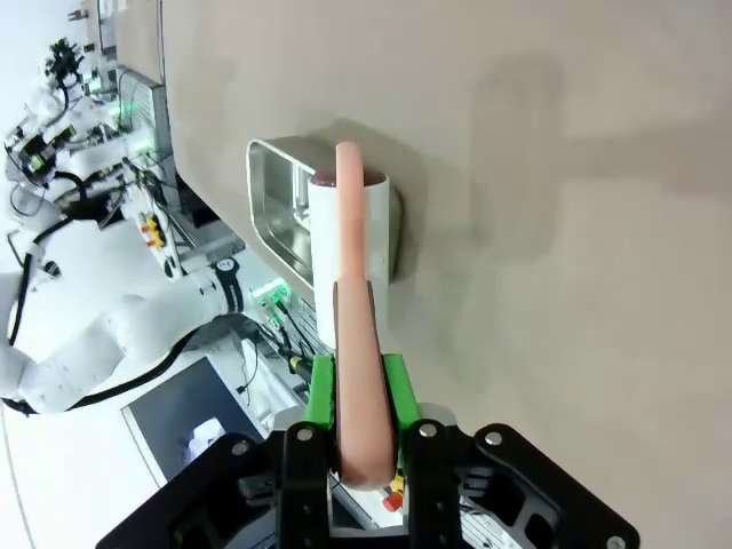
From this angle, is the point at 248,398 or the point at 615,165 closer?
the point at 615,165

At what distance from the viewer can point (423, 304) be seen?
1.237ft

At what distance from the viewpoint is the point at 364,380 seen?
13.1 cm

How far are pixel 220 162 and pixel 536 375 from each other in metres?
0.565

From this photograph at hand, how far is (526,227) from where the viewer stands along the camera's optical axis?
26.4cm

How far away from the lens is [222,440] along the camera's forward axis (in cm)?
10.4

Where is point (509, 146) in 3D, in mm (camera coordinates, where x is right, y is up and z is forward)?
(92, 87, 250)

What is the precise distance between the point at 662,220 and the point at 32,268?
3.501 feet

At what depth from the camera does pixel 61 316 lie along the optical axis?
2.853 metres

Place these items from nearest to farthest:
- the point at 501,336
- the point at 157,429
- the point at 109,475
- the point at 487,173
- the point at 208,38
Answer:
the point at 487,173
the point at 501,336
the point at 208,38
the point at 157,429
the point at 109,475

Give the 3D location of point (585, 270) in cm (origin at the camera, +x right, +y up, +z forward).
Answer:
(13.9, 0.7, 24.1)

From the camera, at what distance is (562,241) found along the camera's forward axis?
0.247 m

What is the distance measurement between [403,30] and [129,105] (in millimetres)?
2082

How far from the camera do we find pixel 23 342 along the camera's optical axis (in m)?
2.604

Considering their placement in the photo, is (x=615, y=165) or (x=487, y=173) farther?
(x=487, y=173)

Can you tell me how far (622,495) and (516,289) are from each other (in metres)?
0.202

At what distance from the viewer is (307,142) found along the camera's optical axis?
1.320ft

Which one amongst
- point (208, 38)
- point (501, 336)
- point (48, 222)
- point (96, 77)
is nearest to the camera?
point (501, 336)

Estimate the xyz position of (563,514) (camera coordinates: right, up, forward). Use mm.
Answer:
(46, -54, 78)

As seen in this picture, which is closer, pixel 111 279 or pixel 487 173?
pixel 487 173

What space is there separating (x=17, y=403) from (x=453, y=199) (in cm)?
88.0

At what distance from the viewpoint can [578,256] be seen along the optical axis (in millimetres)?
242

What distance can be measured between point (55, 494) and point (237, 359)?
971 mm
